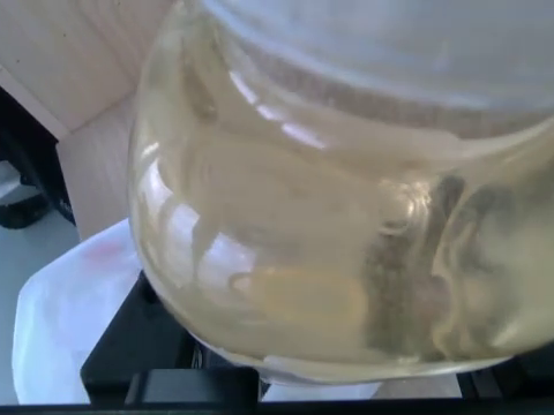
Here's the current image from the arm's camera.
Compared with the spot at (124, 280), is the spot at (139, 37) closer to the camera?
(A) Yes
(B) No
(B)
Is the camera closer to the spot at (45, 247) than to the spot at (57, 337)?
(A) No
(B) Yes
(A)
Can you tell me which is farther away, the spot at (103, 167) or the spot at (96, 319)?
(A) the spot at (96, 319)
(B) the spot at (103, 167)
(B)
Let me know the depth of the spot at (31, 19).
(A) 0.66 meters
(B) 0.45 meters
(B)
